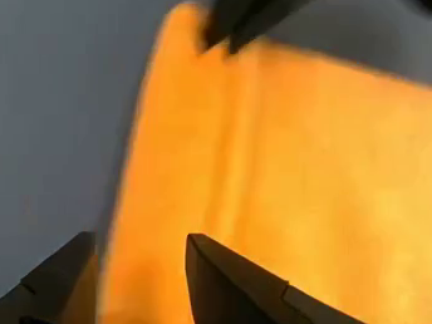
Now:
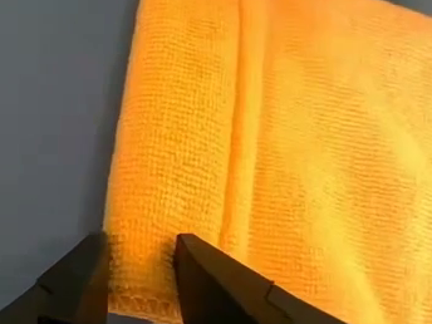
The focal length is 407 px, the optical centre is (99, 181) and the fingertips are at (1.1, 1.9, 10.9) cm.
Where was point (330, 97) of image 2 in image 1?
[314, 156]
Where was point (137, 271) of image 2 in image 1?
[132, 298]
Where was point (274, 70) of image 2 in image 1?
[262, 134]
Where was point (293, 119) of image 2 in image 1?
[277, 176]
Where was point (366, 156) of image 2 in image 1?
[345, 210]
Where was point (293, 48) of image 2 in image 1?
[282, 115]
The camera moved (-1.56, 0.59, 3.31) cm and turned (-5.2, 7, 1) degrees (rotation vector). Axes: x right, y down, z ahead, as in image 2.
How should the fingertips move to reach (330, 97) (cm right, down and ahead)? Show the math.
Same point in image 1: (314, 156)
Lens distortion: small
Corrected for the turn = (314, 156) rotated by (5.2, -7, -1) degrees = (255, 118)
Parallax in x = 255 - 330 = -75 px
Pixels from centre = 255 - 99 = 156 px
Depth = (focal length × move right - pixels from centre × move ahead) / parallax = (407 × (-1.56) - 156 × 3.31) / (-75) = (-634.92 - 516.36) / (-75) = -1151.28 / (-75) = 15.4 cm
Right of the camera = (x - centre x) × depth / focal length = (330 - 99) × 15.4 / 407 = 8.7 cm
Down from the camera = (y - centre y) × depth / focal length = (97 - 181) × 15.4 / 407 = -3.2 cm
From the fingertips = (right, down, depth) - fingertips = (8.7, -3.2, 15.4) - (1.1, 1.9, 10.9) = (7.6, -5.1, 4.5) cm
Between the fingers? no
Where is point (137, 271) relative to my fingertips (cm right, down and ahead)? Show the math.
Same point in image 1: (132, 298)
Lens distortion: small
Corrected for the turn = (132, 298) rotated by (5.2, -7, -1) degrees = (84, 258)
Parallax in x = 84 - 137 = -53 px
Pixels from centre = 84 - 99 = -15 px
Depth = (focal length × move right - pixels from centre × move ahead) / parallax = (407 × (-1.56) - (-15) × 3.31) / (-53) = (-634.92 - (-49.65)) / (-53) = -585.27 / (-53) = 11.0 cm
Right of the camera = (x - centre x) × depth / focal length = (137 - 99) × 11.0 / 407 = 1.0 cm
Down from the camera = (y - centre y) × depth / focal length = (271 - 181) × 11.0 / 407 = 2.4 cm
From the fingertips = (right, down, depth) - fingertips = (1.0, 2.4, 11.0) - (1.1, 1.9, 10.9) = (-0.1, 0.5, 0.1) cm
Between the fingers? yes
